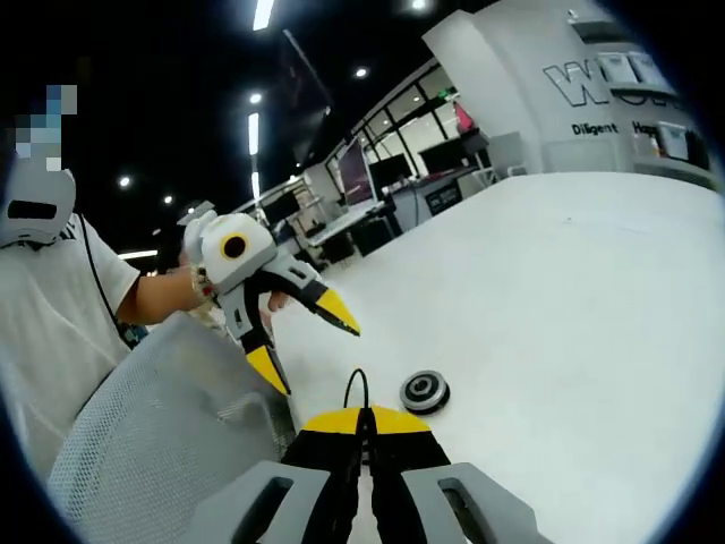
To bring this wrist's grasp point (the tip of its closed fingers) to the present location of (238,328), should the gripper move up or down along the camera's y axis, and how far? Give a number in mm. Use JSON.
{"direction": "up", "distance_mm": 24}

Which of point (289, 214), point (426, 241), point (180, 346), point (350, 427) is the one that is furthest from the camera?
point (289, 214)

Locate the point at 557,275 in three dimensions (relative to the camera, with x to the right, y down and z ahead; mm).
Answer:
(254, -17, 242)

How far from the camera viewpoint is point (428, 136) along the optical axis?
328.9cm

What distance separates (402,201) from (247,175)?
363.5 cm

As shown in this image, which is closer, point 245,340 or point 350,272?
point 245,340

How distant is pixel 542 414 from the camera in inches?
5.01

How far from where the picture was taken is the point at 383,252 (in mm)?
667

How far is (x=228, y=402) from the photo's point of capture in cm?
23.0

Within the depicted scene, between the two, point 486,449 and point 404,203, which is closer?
point 486,449

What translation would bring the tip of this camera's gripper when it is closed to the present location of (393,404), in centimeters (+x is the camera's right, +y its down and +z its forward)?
(2.3, 5.0, 8.8)

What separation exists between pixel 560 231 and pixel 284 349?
0.555 m

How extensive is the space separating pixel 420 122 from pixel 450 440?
430.0 cm

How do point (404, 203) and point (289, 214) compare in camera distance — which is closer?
point (404, 203)

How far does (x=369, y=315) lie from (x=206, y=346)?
0.258 m

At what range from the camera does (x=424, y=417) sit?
184 mm

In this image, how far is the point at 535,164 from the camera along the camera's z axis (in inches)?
62.38

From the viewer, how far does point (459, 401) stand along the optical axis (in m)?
0.181

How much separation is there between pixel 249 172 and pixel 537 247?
5047mm

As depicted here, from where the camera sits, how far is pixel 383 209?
81.8 cm

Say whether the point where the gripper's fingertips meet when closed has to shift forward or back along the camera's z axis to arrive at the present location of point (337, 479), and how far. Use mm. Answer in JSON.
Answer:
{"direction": "back", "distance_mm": 76}

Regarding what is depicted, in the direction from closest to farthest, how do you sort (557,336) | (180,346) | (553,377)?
(553,377) < (557,336) < (180,346)

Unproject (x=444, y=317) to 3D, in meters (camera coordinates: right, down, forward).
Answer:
(0.102, 0.037, 0.295)

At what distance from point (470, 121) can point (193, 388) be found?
270.1cm

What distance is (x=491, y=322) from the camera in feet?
0.803

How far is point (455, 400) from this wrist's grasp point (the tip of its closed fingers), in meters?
0.102

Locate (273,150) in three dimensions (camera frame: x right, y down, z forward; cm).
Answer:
(-171.6, -259.6, 370.6)
